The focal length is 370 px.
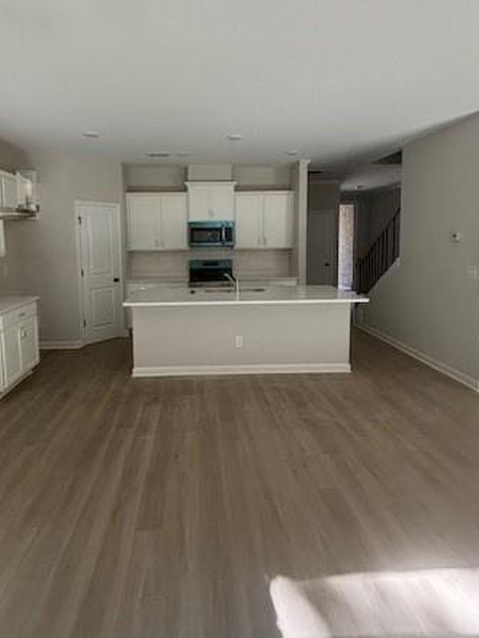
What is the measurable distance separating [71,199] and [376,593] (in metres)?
5.15

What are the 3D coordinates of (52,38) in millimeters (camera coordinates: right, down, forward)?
(-1104, -1661, 1894)

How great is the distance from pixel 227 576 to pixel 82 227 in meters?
4.64

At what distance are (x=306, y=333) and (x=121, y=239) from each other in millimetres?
3249

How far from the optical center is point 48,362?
471 cm

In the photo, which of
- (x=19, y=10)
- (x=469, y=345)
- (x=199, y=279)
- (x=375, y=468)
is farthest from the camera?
(x=199, y=279)

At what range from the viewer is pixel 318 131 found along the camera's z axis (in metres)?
4.14

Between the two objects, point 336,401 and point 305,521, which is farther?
point 336,401

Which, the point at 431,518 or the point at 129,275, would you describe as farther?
the point at 129,275

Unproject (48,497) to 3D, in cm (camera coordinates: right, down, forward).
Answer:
(-117, 106, 227)

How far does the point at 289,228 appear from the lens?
6131 mm

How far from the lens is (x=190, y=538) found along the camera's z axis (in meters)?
2.03

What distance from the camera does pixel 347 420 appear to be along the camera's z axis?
3.37 metres

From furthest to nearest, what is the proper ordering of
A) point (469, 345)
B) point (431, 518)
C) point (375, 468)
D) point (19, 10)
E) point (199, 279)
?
point (199, 279) > point (469, 345) > point (375, 468) > point (431, 518) > point (19, 10)

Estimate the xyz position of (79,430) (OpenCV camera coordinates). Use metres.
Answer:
(-1.35, 0.91, 3.07)

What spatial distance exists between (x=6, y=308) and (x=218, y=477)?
2599 mm

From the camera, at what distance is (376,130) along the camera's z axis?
4.13 meters

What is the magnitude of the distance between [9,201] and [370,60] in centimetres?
383

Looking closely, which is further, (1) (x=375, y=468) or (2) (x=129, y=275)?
(2) (x=129, y=275)

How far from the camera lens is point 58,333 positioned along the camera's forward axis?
5192 millimetres

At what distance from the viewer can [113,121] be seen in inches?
137

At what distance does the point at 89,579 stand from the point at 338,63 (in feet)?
10.9

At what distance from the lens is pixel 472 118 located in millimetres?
3775
